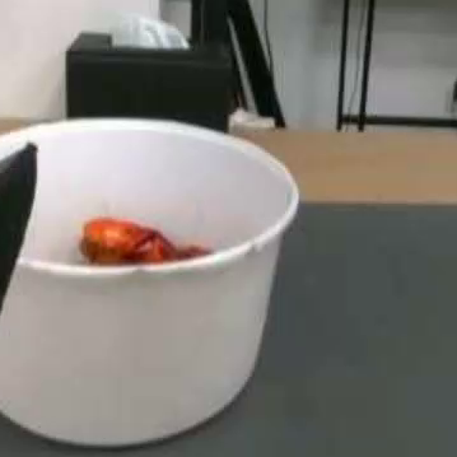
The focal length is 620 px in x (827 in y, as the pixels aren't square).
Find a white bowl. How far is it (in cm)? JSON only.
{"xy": [107, 353], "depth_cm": 31.5}
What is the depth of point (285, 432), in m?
0.36
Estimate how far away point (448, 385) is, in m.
0.41
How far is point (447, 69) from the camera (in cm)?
318.4
